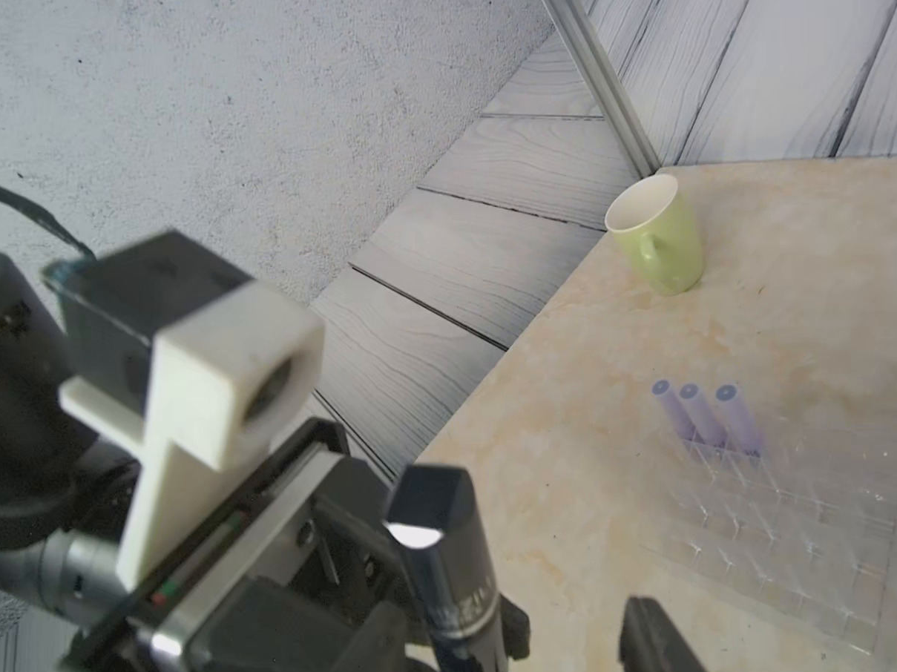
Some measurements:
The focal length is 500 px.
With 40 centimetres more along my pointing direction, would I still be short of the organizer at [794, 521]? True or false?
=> false
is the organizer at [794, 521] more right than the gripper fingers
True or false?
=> true
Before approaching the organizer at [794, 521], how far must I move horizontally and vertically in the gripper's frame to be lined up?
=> right 18.6 centimetres; down 16.8 centimetres
